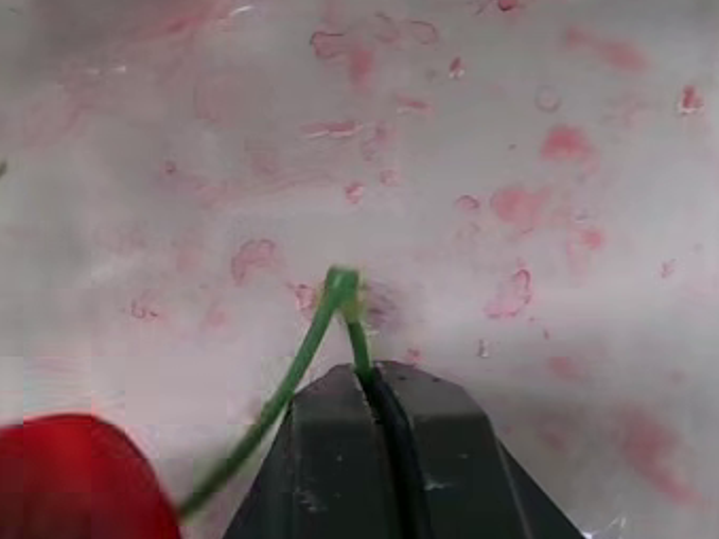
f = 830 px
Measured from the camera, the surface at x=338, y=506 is 7 centimetres away.
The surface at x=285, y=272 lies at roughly 11 centimetres from the camera.
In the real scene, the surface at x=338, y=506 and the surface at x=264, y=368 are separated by 4 centimetres, point to point.
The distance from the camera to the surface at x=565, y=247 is 11 centimetres.
